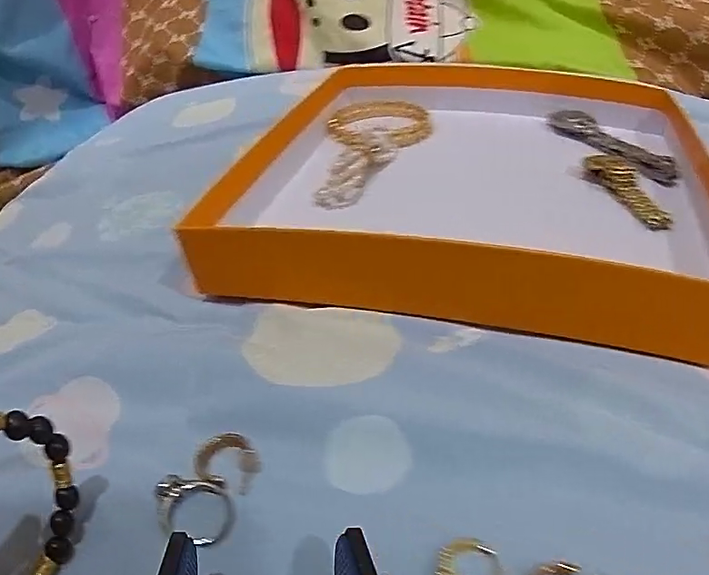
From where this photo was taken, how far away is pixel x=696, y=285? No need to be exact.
15 cm

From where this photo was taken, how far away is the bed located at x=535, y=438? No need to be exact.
15 cm

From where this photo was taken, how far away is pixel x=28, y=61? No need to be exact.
53 cm

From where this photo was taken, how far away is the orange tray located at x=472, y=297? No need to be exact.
18 cm

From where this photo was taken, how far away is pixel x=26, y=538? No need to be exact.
14 cm

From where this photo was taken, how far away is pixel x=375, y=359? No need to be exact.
18 cm

